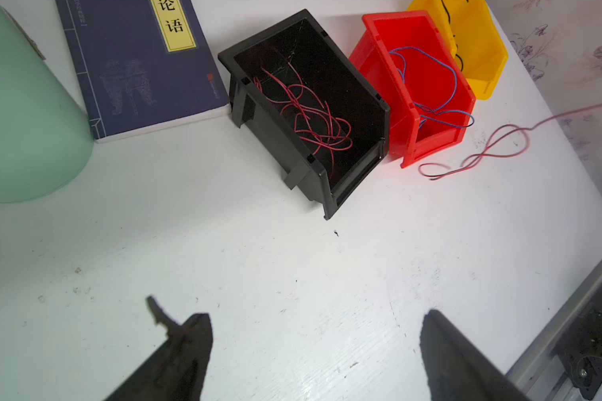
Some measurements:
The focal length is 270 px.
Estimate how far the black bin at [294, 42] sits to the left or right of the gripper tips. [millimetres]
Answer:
left: 27 mm
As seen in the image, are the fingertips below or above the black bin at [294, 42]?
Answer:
below
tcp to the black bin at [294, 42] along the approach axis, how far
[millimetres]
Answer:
about 288 mm
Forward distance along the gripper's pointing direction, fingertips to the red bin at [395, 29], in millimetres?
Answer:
about 352 mm
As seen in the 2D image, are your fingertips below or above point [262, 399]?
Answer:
above
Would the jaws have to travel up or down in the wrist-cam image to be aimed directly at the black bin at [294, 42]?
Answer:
up
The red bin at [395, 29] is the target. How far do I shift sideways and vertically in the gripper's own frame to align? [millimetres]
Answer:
right: 108 mm, then up: 86 mm
